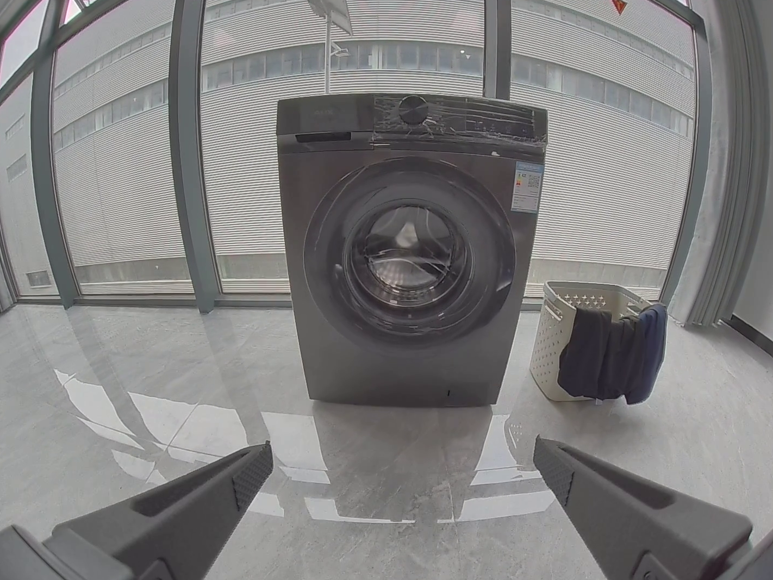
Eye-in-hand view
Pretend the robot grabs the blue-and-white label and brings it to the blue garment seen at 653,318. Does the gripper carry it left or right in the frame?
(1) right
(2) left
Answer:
(1) right
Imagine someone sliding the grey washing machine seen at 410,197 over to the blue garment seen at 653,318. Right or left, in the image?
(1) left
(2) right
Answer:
(2) right
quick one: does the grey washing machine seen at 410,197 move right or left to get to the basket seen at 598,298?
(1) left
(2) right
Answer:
(2) right
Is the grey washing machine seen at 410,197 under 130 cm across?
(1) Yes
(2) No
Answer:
(1) Yes
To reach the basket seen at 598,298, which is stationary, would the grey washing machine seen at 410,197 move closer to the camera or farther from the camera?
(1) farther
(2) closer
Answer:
(1) farther
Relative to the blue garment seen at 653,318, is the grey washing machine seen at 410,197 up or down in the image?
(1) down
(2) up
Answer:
(2) up
